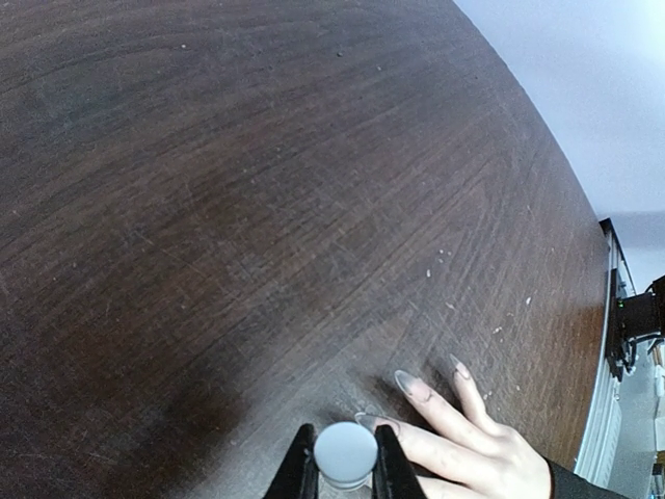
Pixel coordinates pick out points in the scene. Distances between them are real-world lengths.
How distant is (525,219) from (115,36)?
1.153ft

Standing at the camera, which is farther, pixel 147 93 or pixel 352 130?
pixel 352 130

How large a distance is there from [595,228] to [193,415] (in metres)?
0.607

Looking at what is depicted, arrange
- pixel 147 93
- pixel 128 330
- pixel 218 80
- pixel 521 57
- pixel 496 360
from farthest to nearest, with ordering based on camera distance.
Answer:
pixel 521 57
pixel 496 360
pixel 218 80
pixel 147 93
pixel 128 330

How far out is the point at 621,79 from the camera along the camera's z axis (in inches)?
14.91

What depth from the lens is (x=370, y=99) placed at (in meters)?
0.222

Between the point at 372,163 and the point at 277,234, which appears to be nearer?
the point at 277,234

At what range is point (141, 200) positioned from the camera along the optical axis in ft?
0.407

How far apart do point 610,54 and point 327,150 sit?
1.745 ft

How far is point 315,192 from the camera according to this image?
0.173 meters

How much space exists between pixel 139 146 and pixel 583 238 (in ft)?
1.675

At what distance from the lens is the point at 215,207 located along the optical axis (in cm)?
14.1

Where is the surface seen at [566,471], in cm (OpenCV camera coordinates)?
(16.2, 15.2, 18.5)

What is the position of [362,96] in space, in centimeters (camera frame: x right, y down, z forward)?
(1.4, -11.1, 21.8)

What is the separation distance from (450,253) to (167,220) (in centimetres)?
16.8

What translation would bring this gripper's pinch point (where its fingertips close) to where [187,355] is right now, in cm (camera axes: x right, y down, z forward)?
(-5.9, -1.8, 2.6)

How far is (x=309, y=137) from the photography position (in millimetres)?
182

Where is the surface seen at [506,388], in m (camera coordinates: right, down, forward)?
(0.117, 0.090, 0.218)

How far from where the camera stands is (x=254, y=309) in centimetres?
13.9

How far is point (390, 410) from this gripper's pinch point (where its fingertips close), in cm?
7.4

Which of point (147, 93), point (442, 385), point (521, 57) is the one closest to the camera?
point (147, 93)

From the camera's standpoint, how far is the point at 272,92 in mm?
177

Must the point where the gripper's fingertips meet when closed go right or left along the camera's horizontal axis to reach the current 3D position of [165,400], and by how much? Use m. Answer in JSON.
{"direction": "left", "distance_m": 0.065}

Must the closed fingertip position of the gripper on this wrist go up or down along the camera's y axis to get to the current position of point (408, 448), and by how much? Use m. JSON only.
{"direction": "down", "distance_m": 0.026}

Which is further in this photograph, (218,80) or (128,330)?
(218,80)

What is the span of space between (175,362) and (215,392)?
0.019 meters

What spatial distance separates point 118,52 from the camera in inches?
5.14
